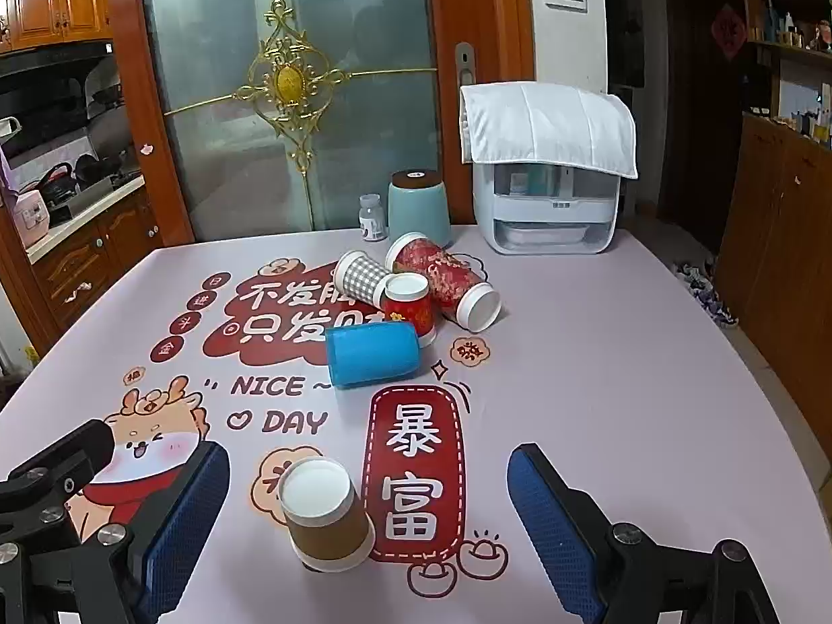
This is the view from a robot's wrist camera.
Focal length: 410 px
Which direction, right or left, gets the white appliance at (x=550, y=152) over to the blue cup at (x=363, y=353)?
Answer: left
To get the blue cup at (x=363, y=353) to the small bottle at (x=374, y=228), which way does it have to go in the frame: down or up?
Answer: up
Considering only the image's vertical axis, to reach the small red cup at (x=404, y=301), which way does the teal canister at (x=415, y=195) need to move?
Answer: down
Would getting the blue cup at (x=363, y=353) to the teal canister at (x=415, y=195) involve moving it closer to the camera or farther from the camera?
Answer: farther
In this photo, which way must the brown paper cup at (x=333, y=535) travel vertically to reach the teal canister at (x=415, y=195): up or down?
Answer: up
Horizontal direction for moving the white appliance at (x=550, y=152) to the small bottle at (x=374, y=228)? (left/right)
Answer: left
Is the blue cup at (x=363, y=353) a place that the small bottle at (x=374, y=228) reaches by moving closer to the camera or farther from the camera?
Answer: closer
